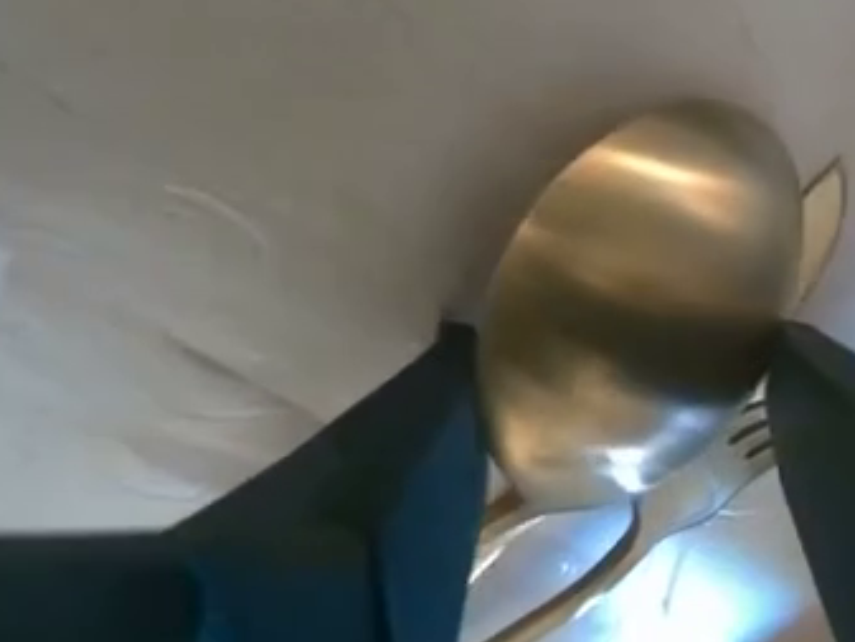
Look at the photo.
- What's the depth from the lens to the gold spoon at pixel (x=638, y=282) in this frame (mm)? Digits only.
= 94
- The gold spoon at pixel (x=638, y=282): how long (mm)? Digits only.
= 56
